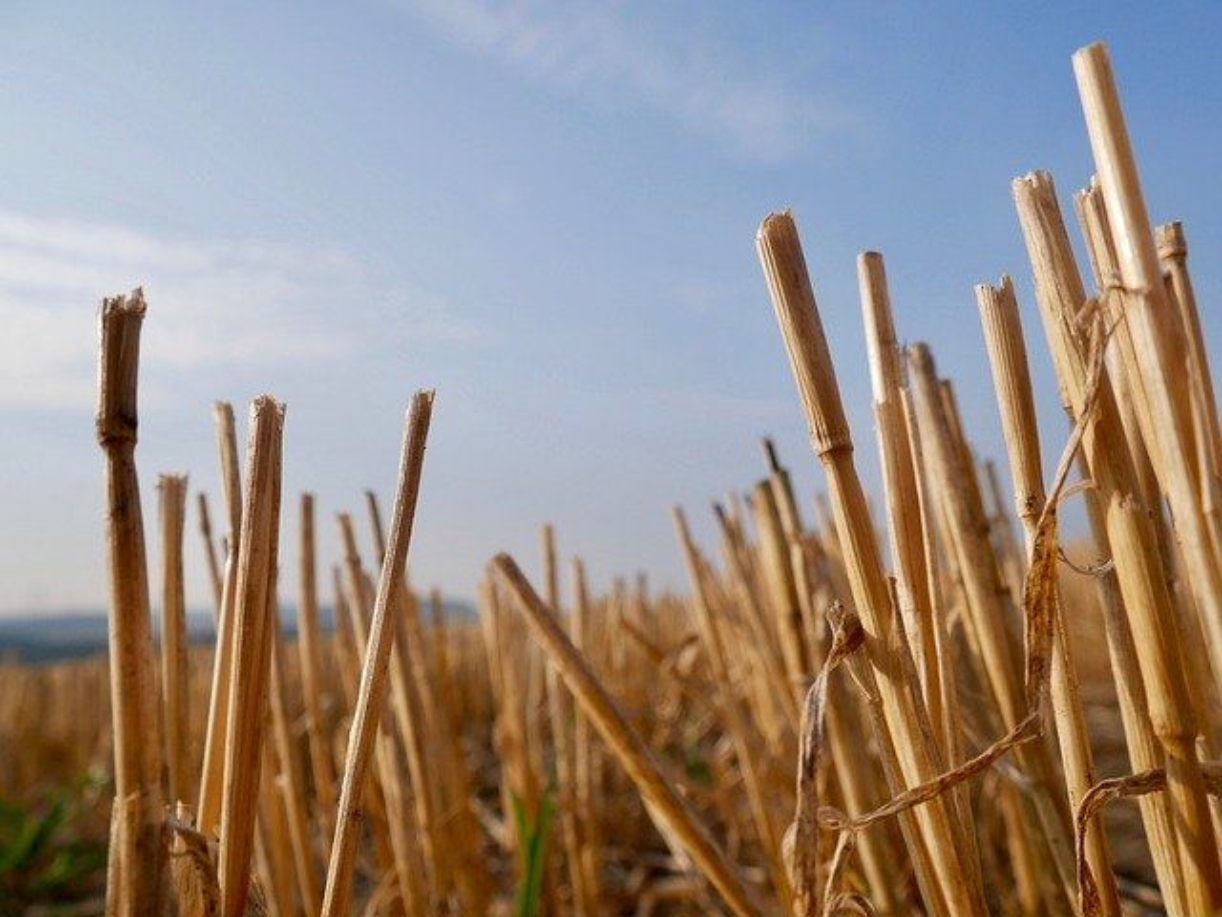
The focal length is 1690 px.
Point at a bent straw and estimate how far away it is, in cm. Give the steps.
Location: (1028, 512)
Opposite edges: (993, 289), (1108, 914)
Apparent size = √((1108 − 993)² + (914 − 289)²) = 635 px
Actual size ≈ 8.5 cm
Distance from the camera = focal length × actual size ÷ apparent size = 1690 × 8.5 ÷ 635 = 22.6 cm
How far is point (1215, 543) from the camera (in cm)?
18.9
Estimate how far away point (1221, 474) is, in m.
0.193
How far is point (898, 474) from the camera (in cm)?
22.1
